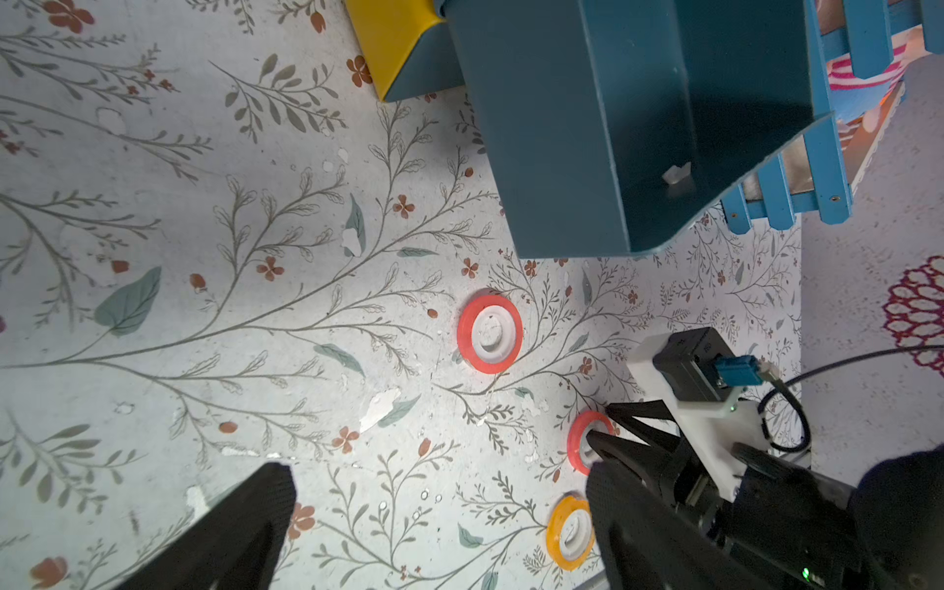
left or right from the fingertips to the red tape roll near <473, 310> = right
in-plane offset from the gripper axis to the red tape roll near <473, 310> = 1.8 centimetres right / 3.1 centimetres down
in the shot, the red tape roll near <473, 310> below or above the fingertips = above
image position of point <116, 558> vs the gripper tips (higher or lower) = lower
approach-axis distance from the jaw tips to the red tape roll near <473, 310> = 14.6 centimetres
